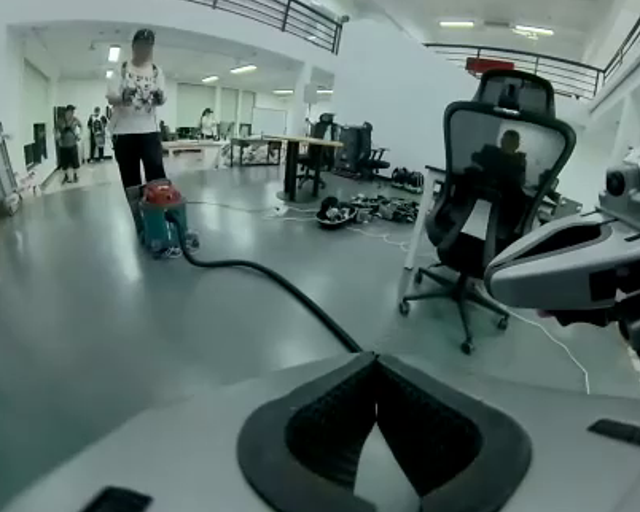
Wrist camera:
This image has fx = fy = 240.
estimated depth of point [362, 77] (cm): 439.1
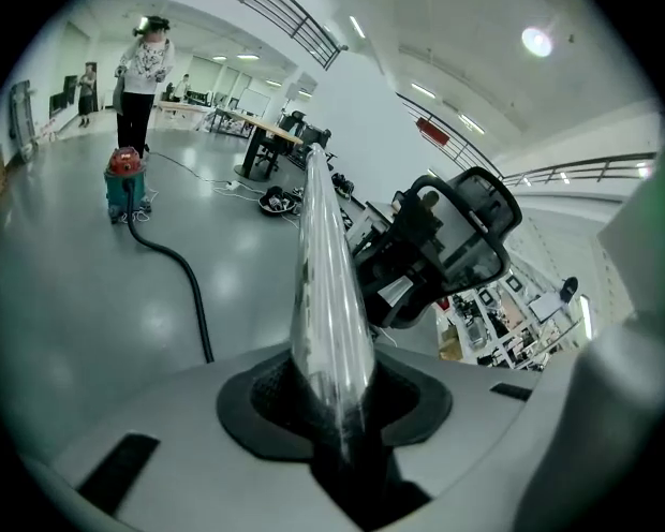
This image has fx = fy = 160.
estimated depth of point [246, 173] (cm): 197.2
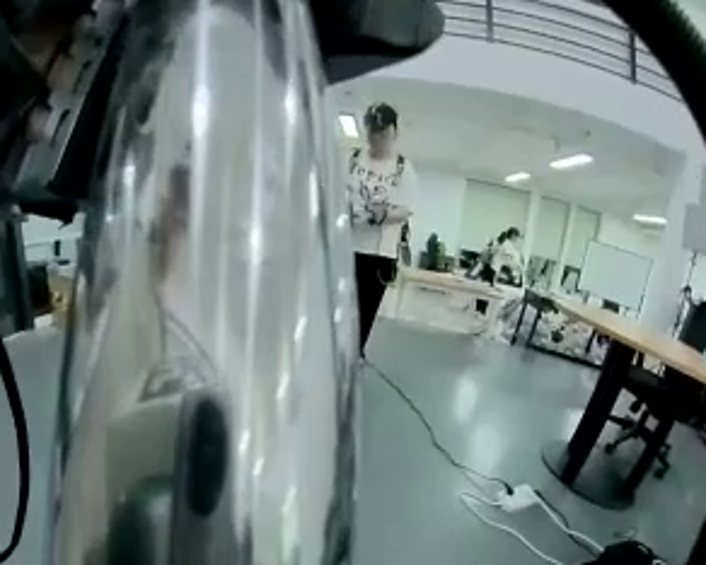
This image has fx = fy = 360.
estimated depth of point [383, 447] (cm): 168.8
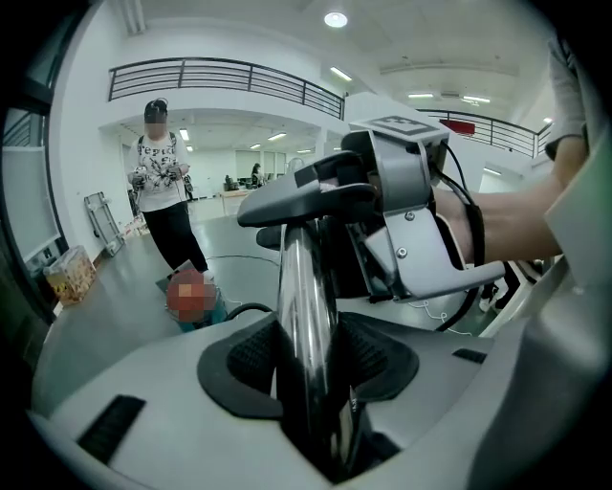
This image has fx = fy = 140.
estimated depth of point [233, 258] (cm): 167.9
